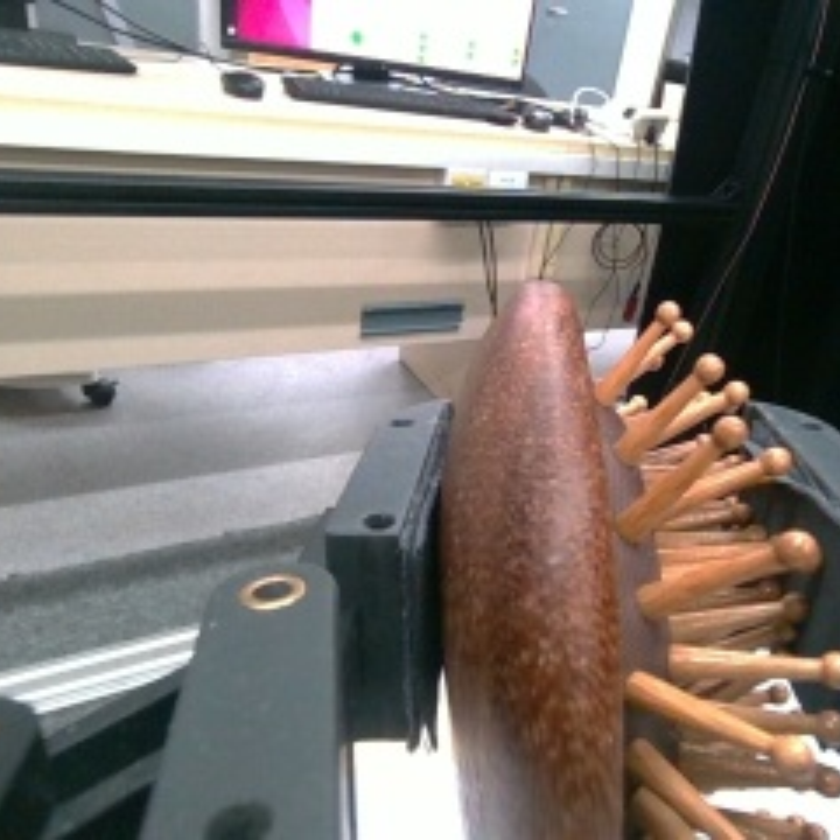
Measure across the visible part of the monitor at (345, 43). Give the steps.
Physical size: about 60.7 cm
Opposite edges: (225, 43), (526, 43)
Size in pixels = 526 - 225 = 301 px
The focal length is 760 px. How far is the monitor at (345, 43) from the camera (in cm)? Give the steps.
Depth = focal length * physical size / size in pixels = 760 * 60.7 / 301 = 153.3 cm
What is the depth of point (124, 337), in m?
1.24
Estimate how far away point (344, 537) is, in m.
0.08
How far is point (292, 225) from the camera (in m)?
1.28
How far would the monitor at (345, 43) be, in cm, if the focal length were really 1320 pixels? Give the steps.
Depth = focal length * physical size / size in pixels = 1320 * 60.7 / 301 = 266.2 cm
